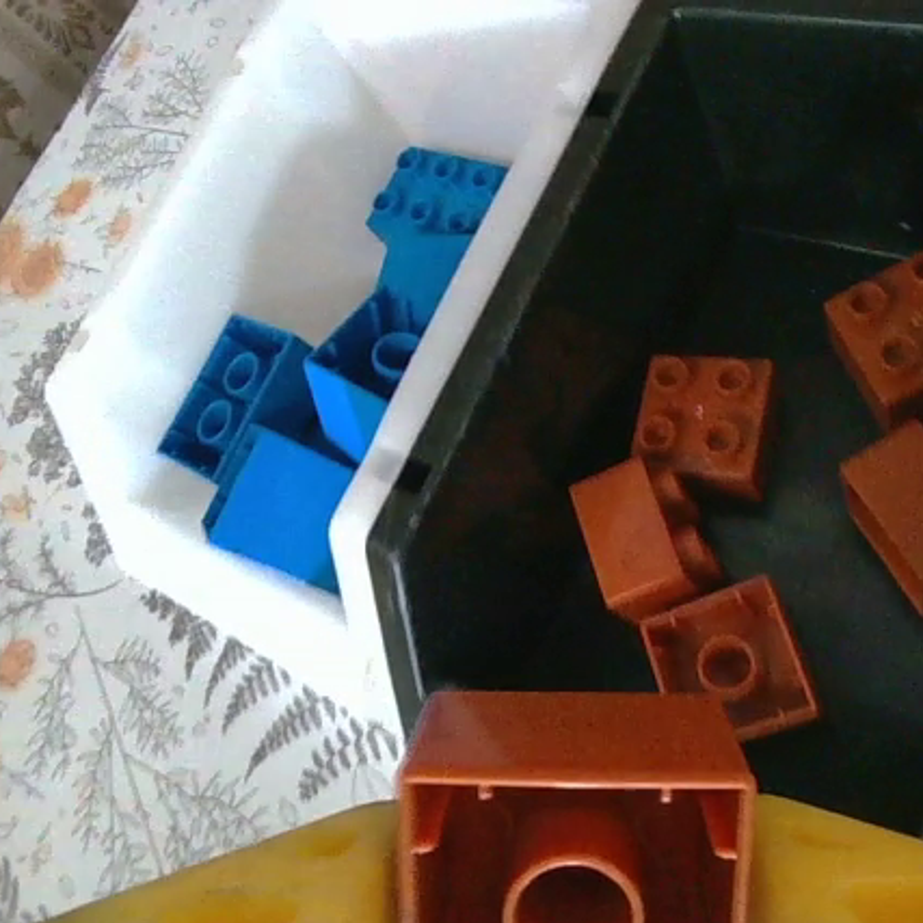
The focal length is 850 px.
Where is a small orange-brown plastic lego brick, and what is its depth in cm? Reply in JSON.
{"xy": [917, 336], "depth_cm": 19.5}
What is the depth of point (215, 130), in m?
0.23
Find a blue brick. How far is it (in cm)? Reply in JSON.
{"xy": [269, 513], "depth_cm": 21.0}
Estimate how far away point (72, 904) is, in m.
0.27
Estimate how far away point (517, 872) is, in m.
0.08
